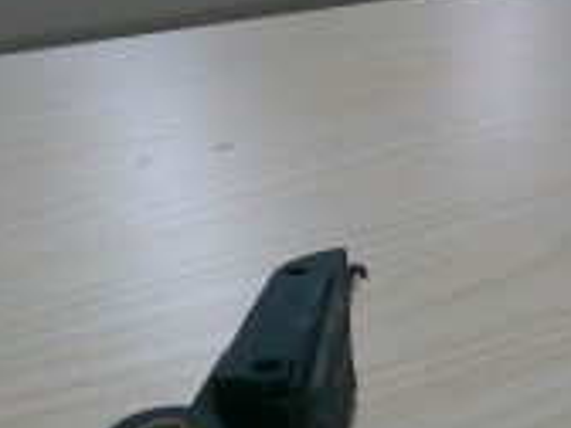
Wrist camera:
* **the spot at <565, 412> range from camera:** 7 in
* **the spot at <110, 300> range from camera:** 10 in
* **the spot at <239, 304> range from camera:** 10 in
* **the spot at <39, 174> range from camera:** 14 in
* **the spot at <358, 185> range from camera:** 12 in
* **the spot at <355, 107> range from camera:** 16 in
